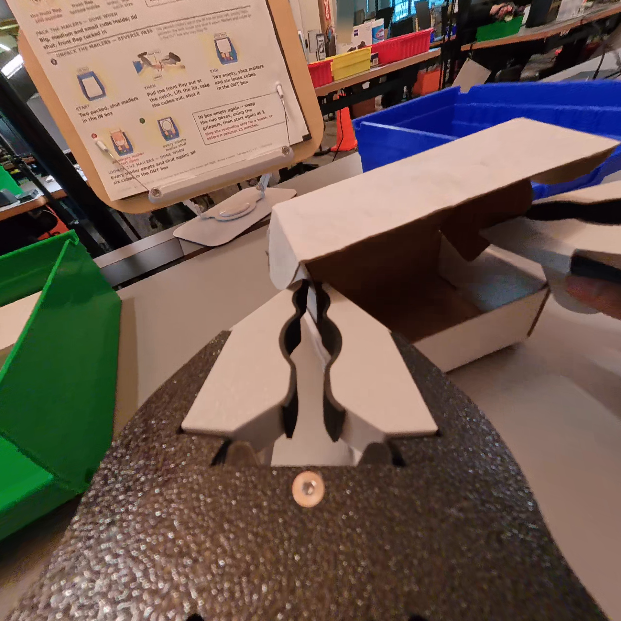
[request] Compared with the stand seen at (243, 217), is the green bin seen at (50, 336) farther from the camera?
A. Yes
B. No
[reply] B
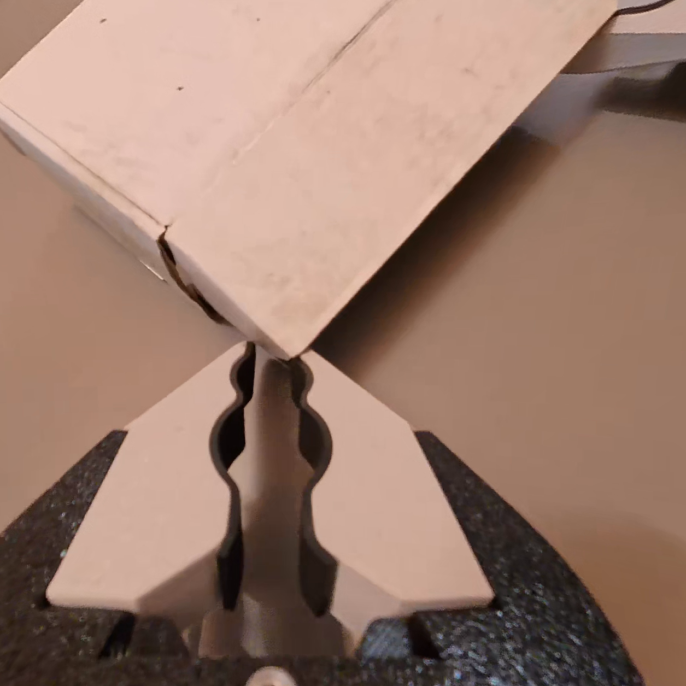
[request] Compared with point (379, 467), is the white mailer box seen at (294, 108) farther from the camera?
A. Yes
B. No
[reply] A
